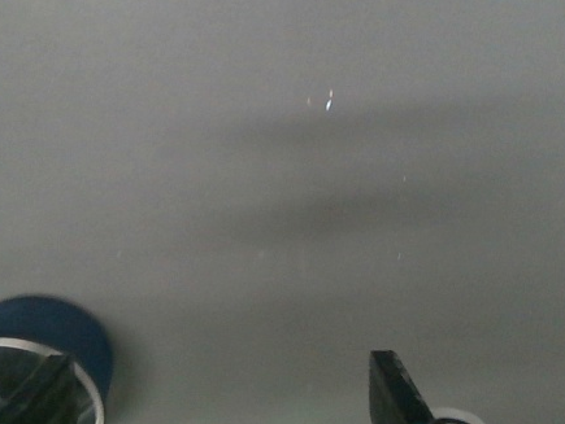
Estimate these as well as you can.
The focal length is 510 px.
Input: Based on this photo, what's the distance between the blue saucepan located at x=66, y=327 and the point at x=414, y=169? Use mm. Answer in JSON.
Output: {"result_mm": 380}
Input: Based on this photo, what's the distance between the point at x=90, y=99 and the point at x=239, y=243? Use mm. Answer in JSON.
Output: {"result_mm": 200}
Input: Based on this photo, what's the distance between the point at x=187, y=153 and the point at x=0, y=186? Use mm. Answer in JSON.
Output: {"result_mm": 180}
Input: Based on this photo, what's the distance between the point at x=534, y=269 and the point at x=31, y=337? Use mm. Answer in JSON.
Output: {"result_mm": 526}
